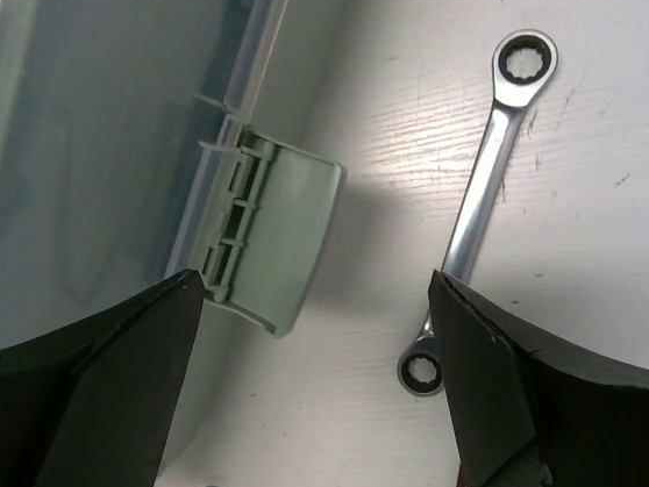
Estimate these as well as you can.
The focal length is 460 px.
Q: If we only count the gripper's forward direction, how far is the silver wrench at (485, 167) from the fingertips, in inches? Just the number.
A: 5.0
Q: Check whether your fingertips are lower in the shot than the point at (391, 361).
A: no
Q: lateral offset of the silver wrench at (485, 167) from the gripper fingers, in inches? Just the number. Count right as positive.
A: 3.9
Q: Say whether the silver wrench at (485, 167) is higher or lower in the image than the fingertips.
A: higher
